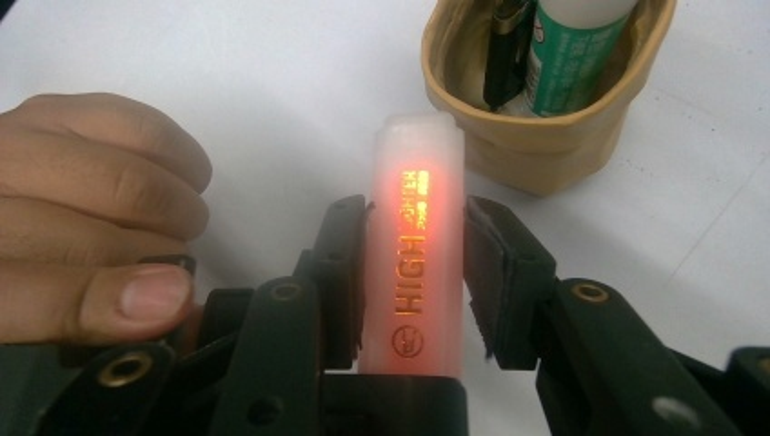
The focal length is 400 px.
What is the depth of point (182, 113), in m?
0.26
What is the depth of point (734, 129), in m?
0.16
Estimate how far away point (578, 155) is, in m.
0.13
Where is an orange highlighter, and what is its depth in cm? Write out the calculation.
Location: (413, 264)
Endpoints: (368, 241), (462, 246)
Size in the image = sqrt((462 - 368)^2 + (246 - 241)^2) = 94 px
Physical size: about 2.1 cm
Distance = focal length * physical size / size in the image = 400 * 2.1 / 94 = 8.9 cm
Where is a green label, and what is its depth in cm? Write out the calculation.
Location: (571, 49)
Endpoints: (529, 59), (601, 68)
Size in the image = sqrt((601 - 529)^2 + (68 - 59)^2) = 73 px
Physical size: about 2.2 cm
Distance = focal length * physical size / size in the image = 400 * 2.2 / 73 = 12.1 cm
